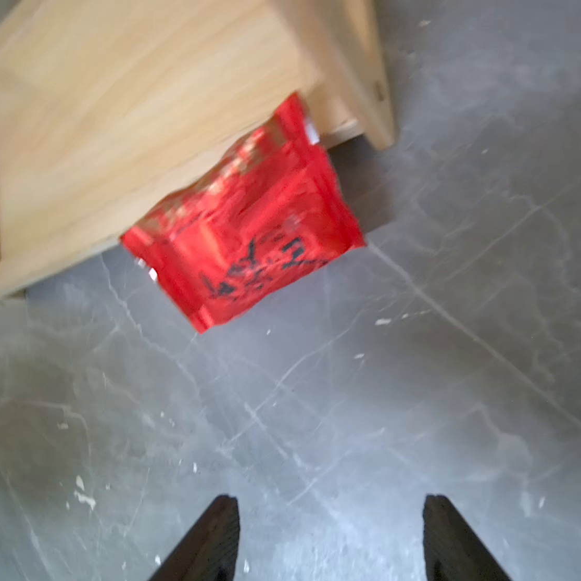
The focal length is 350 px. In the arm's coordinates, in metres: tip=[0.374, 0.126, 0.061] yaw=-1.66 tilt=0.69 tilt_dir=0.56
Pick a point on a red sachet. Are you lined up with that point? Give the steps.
Red sachet: at (260, 224)
Spot straight below the gripper: (392, 452)
Offset right in the picture ≈ -0.045 m
Offset up in the picture ≈ 0.088 m
Picture right, in the arm's axes = (cos(yaw), sin(yaw)) = (cos(-1.66), sin(-1.66)) = (-0.089, -0.996)
Picture up, in the arm's axes = (-sin(yaw), cos(yaw)) = (0.996, -0.089)
Move = offset right · picture right + offset up · picture up = -0.045 · (-0.089, -0.996) + 0.088 · (0.996, -0.089) = (0.092, 0.037) m
New position = tip + move = (0.374, 0.126) + (0.092, 0.037) = (0.466, 0.163) m
Distance to move = √(0.092² + 0.037²) = 0.099 m
Lined up (within 0.02 m)? 0.099 ≥ 0.02, so no
